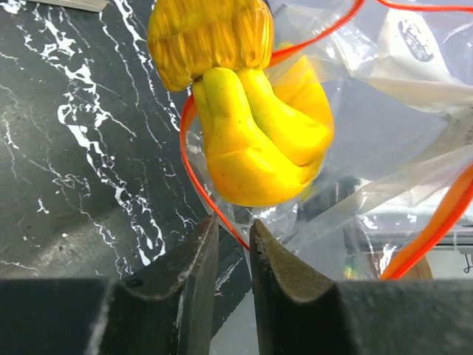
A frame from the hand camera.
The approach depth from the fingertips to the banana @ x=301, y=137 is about 0.026 metres.
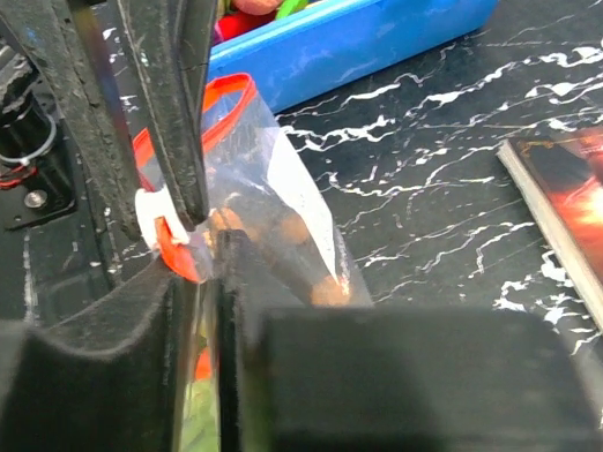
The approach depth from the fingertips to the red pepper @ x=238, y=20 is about 0.396 metres.
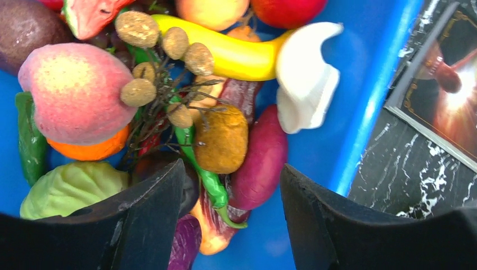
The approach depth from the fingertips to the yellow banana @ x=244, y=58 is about 0.102 metres.
